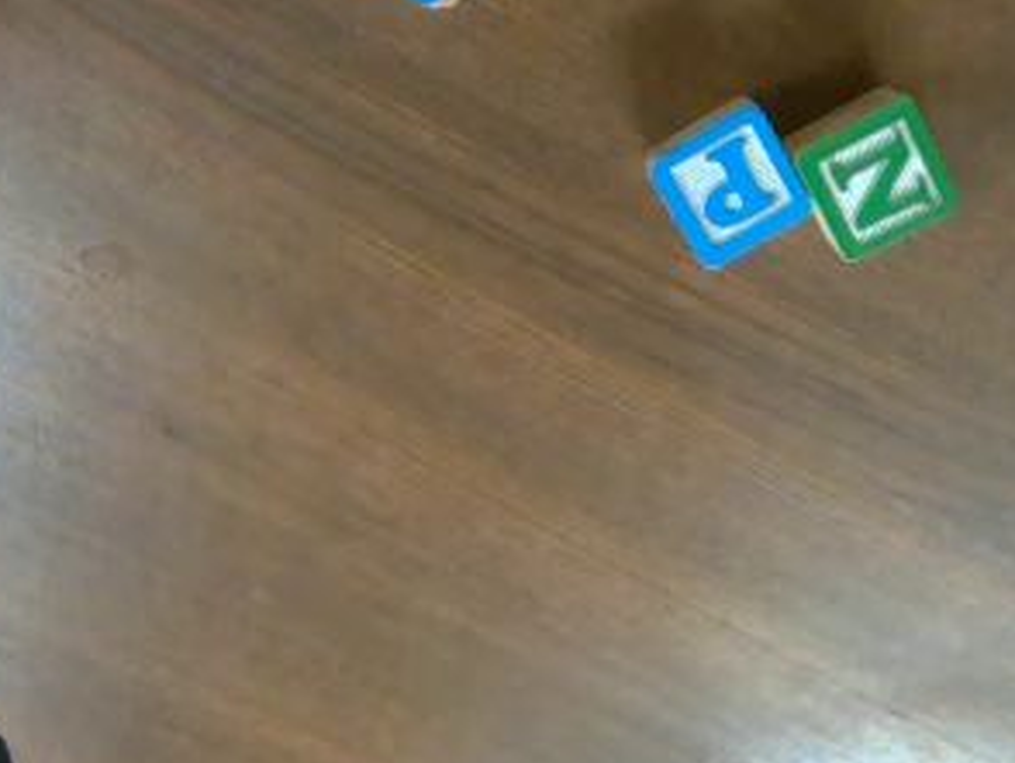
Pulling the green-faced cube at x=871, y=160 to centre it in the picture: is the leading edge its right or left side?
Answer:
Left.
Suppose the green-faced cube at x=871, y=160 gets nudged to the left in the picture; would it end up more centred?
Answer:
Yes.
